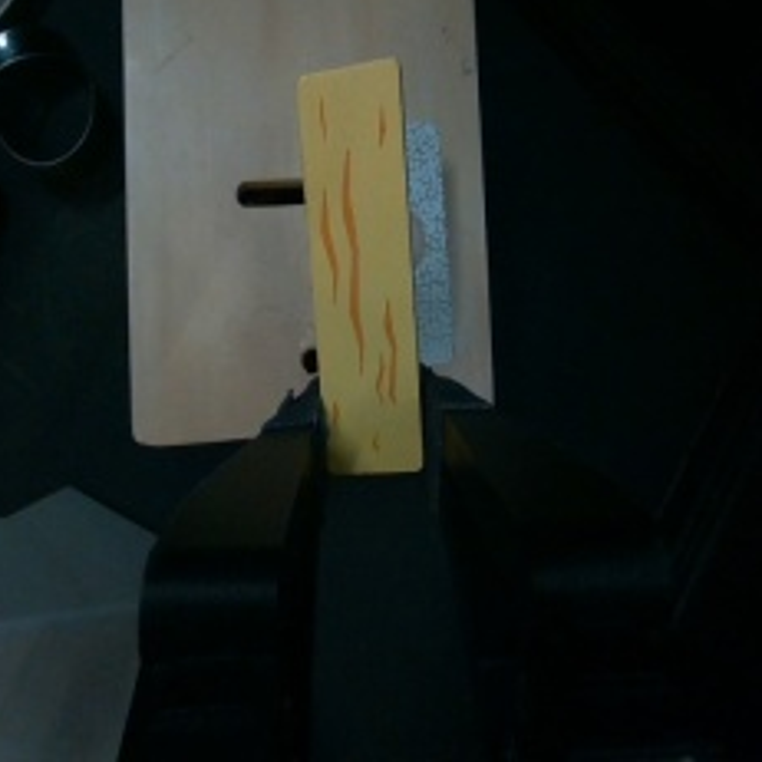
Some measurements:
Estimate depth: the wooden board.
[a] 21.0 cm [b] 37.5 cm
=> [a]
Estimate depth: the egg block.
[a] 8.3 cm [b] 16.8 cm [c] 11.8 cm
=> [c]
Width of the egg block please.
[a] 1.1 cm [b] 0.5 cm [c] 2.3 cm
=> [c]
